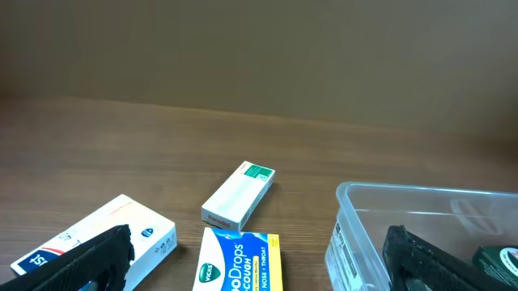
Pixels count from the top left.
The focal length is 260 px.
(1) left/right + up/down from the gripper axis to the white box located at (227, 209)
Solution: 3.7 cm left and 12.9 cm down
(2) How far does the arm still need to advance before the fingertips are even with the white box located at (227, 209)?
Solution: 17.1 cm
